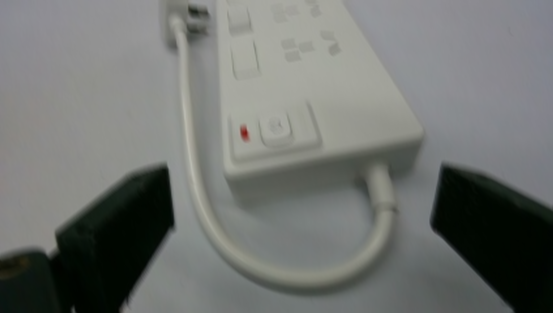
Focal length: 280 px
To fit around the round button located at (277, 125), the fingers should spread 1.3 cm.
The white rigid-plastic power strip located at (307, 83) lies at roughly 14.1 cm from the camera.
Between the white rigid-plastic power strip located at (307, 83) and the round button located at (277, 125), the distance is 3.3 cm.
